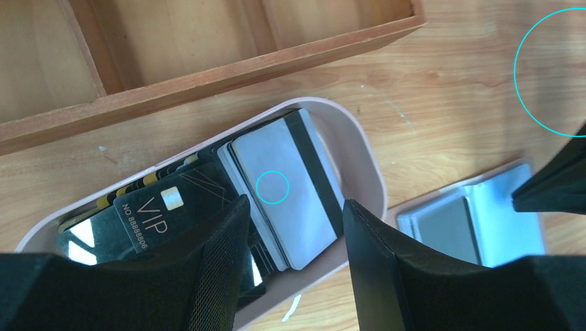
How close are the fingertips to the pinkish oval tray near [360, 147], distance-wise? Estimated at 5.8cm.
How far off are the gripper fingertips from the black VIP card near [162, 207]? I estimate 7.1cm.
